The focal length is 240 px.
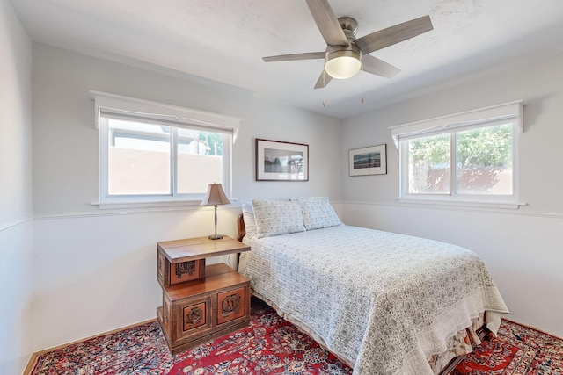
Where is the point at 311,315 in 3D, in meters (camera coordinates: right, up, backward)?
(0.22, -0.92, -1.76)

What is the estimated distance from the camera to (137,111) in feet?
7.38

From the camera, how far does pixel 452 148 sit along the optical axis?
2.79 m

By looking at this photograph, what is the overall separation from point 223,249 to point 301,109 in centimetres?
236

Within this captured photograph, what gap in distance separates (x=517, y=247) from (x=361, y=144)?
2.14 metres

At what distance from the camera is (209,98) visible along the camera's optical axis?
108 inches

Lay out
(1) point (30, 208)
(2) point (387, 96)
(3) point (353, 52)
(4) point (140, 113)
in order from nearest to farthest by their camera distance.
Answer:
1. (3) point (353, 52)
2. (1) point (30, 208)
3. (4) point (140, 113)
4. (2) point (387, 96)

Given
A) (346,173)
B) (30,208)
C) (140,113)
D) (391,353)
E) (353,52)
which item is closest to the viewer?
(391,353)

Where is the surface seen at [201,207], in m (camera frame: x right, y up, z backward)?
(-0.88, -0.22, -2.66)

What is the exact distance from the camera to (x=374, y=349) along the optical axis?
129 cm

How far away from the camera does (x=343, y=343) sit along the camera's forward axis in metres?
1.47

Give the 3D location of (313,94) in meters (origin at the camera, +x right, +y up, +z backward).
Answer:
(0.40, 1.15, -3.03)

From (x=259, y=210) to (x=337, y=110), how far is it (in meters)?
2.02

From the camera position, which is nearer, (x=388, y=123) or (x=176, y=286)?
(x=176, y=286)

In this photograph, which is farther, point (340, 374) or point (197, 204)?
point (197, 204)

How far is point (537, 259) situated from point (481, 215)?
1.75 ft

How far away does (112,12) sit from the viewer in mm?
1612

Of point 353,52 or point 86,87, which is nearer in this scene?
point 353,52

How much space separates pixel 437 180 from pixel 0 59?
3.85 m

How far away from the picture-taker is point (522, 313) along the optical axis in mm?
2275

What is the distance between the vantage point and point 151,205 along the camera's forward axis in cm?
238

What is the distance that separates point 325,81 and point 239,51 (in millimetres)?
765

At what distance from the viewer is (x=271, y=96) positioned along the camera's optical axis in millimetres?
3090
